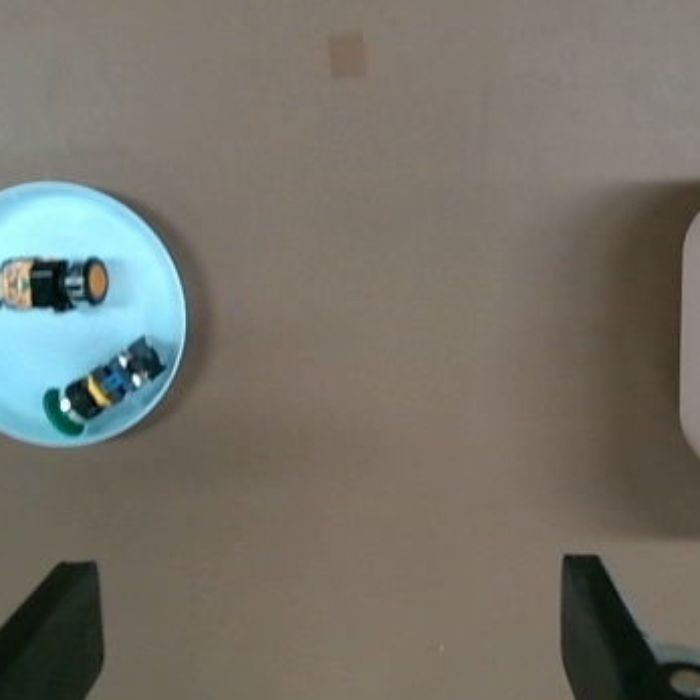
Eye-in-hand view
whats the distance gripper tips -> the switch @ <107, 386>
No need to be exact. 40 cm
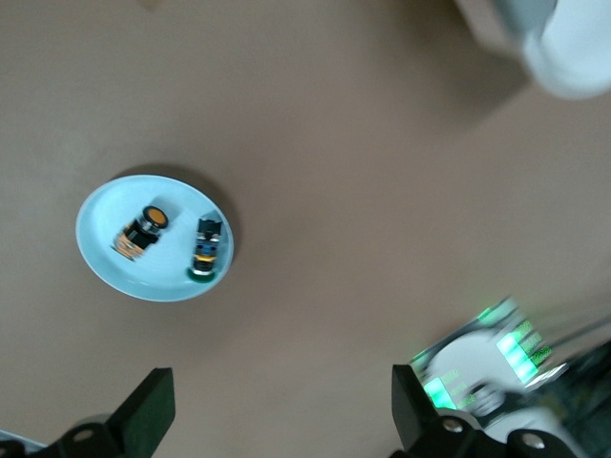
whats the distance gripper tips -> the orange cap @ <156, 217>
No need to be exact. 34 cm
